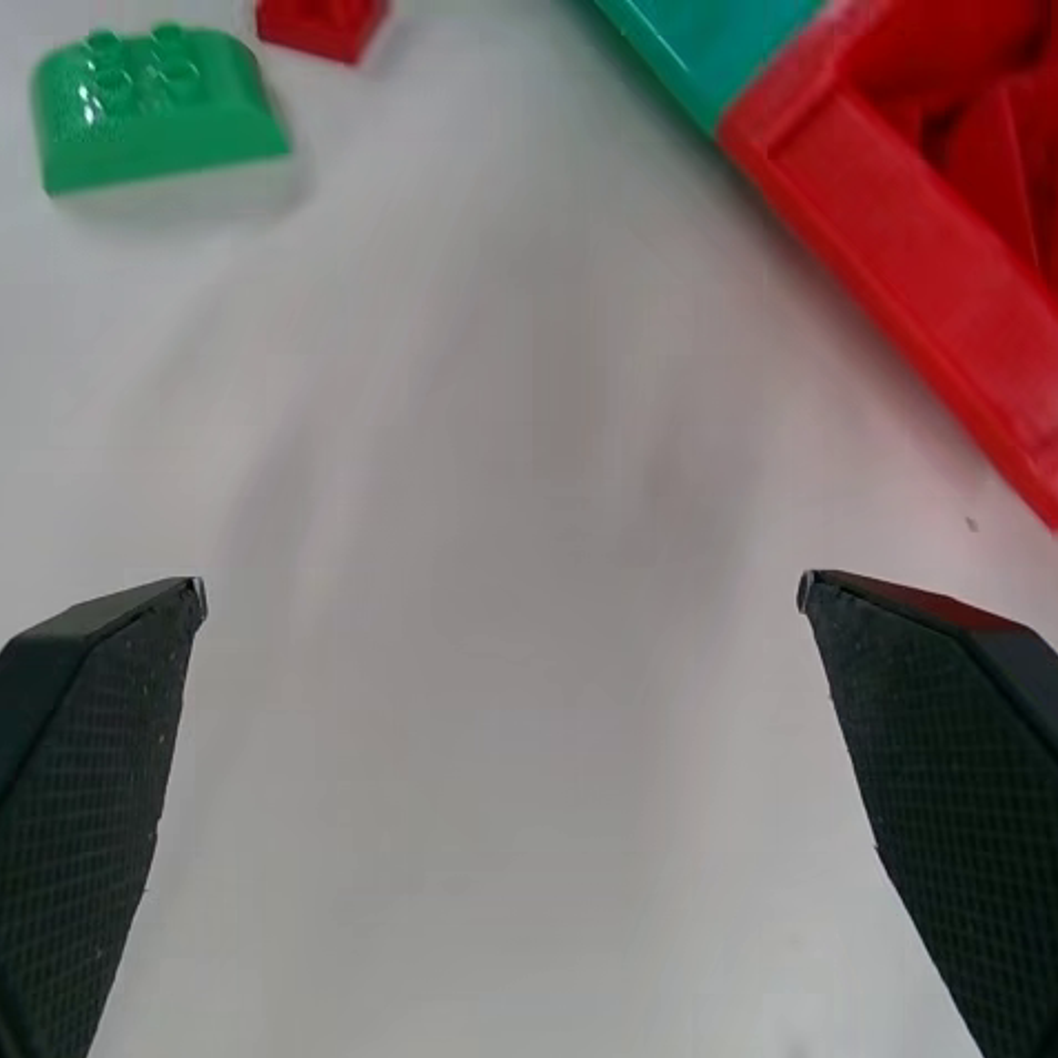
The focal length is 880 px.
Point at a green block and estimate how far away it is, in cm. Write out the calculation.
Location: (171, 100)
Edges: (36, 119), (259, 81)
Size in the image = √((259 - 36)² + (119 - 81)²) = 226 px
True size ≈ 5.3 cm
Distance = focal length · true size / size in the image = 880 · 5.3 / 226 = 20.6 cm
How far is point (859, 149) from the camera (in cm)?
20.5
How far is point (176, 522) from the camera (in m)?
0.19
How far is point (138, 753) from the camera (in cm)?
8.3
